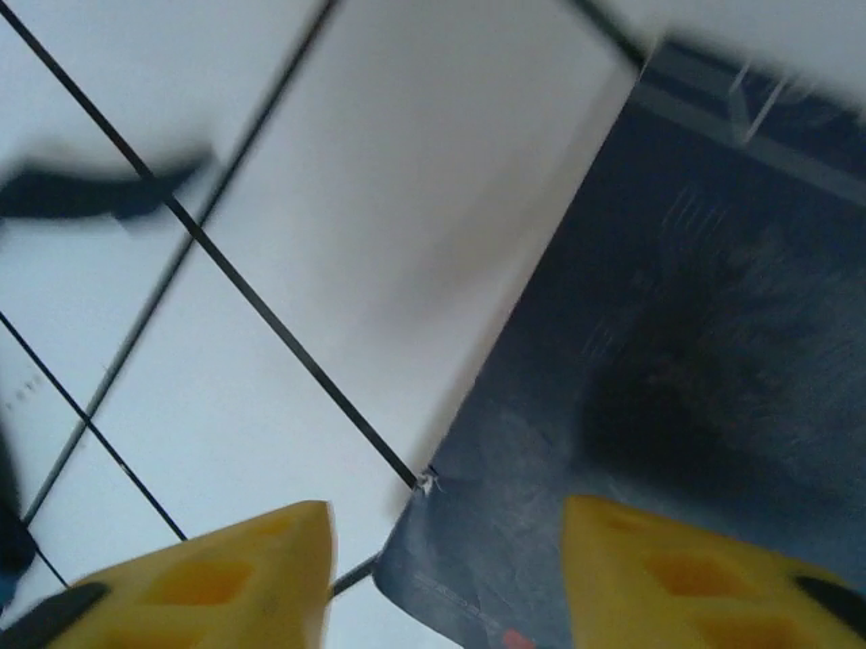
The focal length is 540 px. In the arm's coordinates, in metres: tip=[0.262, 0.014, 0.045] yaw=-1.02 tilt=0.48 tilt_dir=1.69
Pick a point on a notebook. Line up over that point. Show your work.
Notebook: pixel (704, 340)
Where the gripper would land: (487, 469)
Error right in the picture ≈ 0.038 m
Error up in the picture ≈ 0.031 m
Picture right, in the arm's axes = (cos(yaw), sin(yaw)) = (cos(-1.02), sin(-1.02)) = (0.523, -0.852)
Picture up, in the arm's axes = (-sin(yaw), cos(yaw)) = (0.852, 0.523)
Move = error right · picture right + error up · picture up = 0.038 · (0.523, -0.852) + 0.031 · (0.852, 0.523) = (0.046, -0.016) m
New position = tip + move = (0.262, 0.014) + (0.046, -0.016) = (0.308, -0.002) m
Length of the move = √(0.046² + (-0.016)²) = 0.049 m
Lined up before the move (within 0.02 m)? 0.049 ≥ 0.02, so no
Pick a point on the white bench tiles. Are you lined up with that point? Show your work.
White bench tiles: pixel (340, 271)
Where the gripper would land: (487, 469)
Error right in the picture ≈ -0.041 m
Error up in the picture ≈ 0.038 m
Picture right, in the arm's axes = (cos(yaw), sin(yaw)) = (cos(-1.02), sin(-1.02)) = (0.523, -0.852)
Picture up, in the arm's axes = (-sin(yaw), cos(yaw)) = (0.852, 0.523)
Move = error right · picture right + error up · picture up = -0.041 · (0.523, -0.852) + 0.038 · (0.852, 0.523) = (0.011, 0.055) m
New position = tip + move = (0.262, 0.014) + (0.011, 0.055) = (0.273, 0.069) m
Length of the move = √(0.011² + 0.055²) = 0.056 m
Lined up (within 0.02 m)? 0.056 ≥ 0.02, so no
